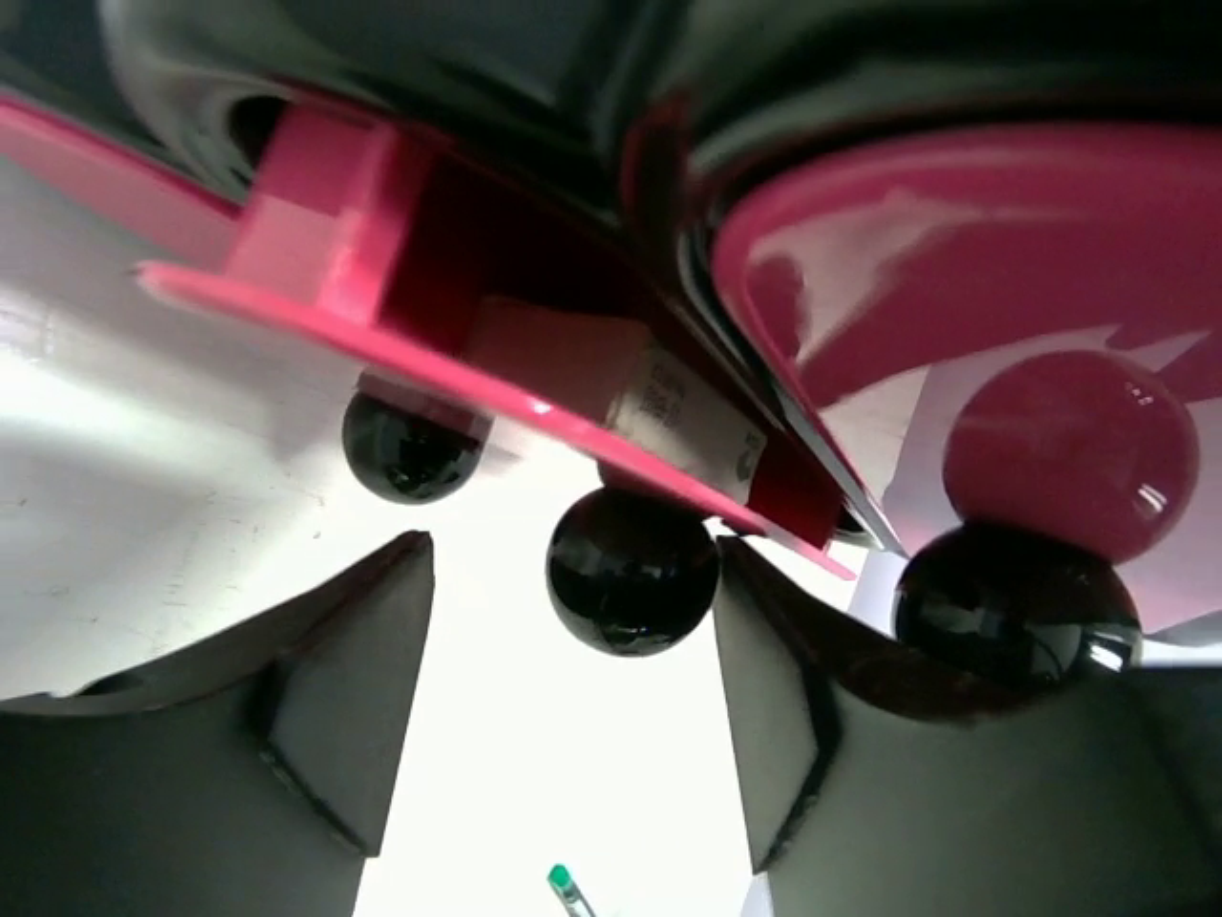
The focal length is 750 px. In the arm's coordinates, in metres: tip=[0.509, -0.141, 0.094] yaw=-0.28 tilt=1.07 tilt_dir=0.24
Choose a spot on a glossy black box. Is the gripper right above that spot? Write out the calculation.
Glossy black box: pixel (478, 77)
Where the gripper would land: (316, 462)
Offset right in the picture ≈ -0.064 m (measured in the arm's xy plane; from this camera angle, the point appears right of the landing spot)
Offset up in the picture ≈ 0.081 m
Picture right, in the arm's axes = (cos(yaw), sin(yaw)) = (cos(-0.28), sin(-0.28)) = (0.961, -0.276)
Picture up, in the arm's axes = (-sin(yaw), cos(yaw)) = (0.276, 0.961)
Move = offset right * picture right + offset up * picture up = -0.064 * (0.961, -0.276) + 0.081 * (0.276, 0.961) = (-0.039, 0.096) m
Goal = tip + move = (0.509, -0.141) + (-0.039, 0.096) = (0.470, -0.045) m
Length of the move = sqrt((-0.039)^2 + 0.096^2) = 0.104 m
Lined up (within 0.02 m)? 0.104 >= 0.02, so no
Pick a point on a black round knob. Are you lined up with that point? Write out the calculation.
Black round knob: pixel (632, 570)
Where the gripper would land: (316, 462)
Offset right in the picture ≈ -0.016 m (measured in the arm's xy plane; from this camera angle, the point appears right of the landing spot)
Offset up in the picture ≈ 0.013 m (measured in the arm's xy plane; from this camera angle, the point appears below the landing spot)
Picture right, in the arm's axes = (cos(yaw), sin(yaw)) = (cos(-0.28), sin(-0.28)) = (0.961, -0.276)
Picture up, in the arm's axes = (-sin(yaw), cos(yaw)) = (0.276, 0.961)
Move = offset right * picture right + offset up * picture up = -0.016 * (0.961, -0.276) + 0.013 * (0.276, 0.961) = (-0.012, 0.017) m
Goal = tip + move = (0.509, -0.141) + (-0.012, 0.017) = (0.497, -0.124) m
Length of the move = sqrt((-0.012)^2 + 0.017^2) = 0.021 m
Lined up (within 0.02 m)? 0.021 >= 0.02, so no
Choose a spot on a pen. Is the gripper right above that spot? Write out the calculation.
Pen: pixel (568, 885)
Where the gripper would land: (316, 462)
Offset right in the picture ≈ 0.099 m
Offset up in the picture ≈ -0.272 m
Picture right, in the arm's axes = (cos(yaw), sin(yaw)) = (cos(-0.28), sin(-0.28)) = (0.961, -0.276)
Picture up, in the arm's axes = (-sin(yaw), cos(yaw)) = (0.276, 0.961)
Move = offset right * picture right + offset up * picture up = 0.099 * (0.961, -0.276) + (-0.272) * (0.276, 0.961) = (0.020, -0.289) m
Goal = tip + move = (0.509, -0.141) + (0.020, -0.289) = (0.529, -0.430) m
Length of the move = sqrt(0.020^2 + (-0.289)^2) = 0.290 m
Lined up (within 0.02 m)? 0.290 >= 0.02, so no
